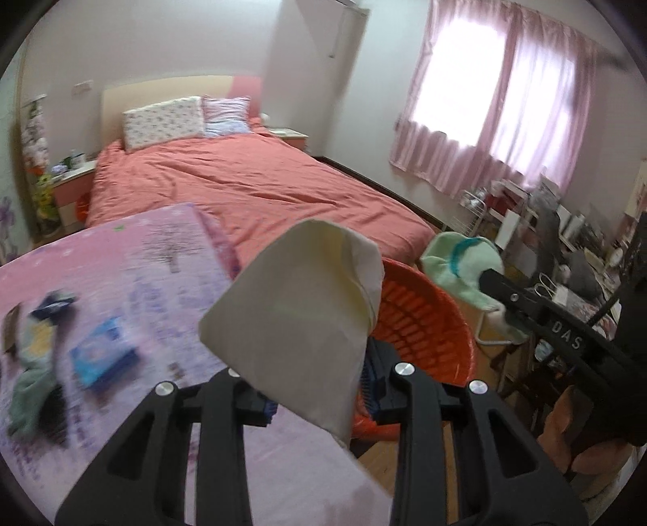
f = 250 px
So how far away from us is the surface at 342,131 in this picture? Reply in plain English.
It's about 9.1 feet away.
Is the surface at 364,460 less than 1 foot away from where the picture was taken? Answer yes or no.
No
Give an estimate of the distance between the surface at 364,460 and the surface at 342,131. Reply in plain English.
I get 10.3 feet.
